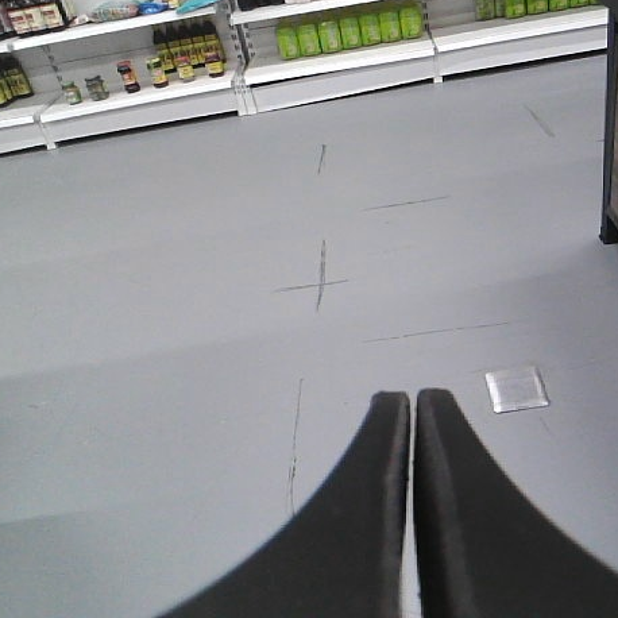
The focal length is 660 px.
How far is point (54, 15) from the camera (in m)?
3.002
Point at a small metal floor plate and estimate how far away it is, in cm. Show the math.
Position in the image: (517, 387)
Opposite edges: (489, 394), (545, 385)
Span in the image = √((545 − 489)² + (394 − 385)²) = 57 px
True span ≈ 12.1 cm
Depth = focal length × true span ÷ span in the image = 660 × 12.1 ÷ 57 = 140.1 cm
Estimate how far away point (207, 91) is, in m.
3.121
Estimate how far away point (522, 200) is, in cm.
211.0
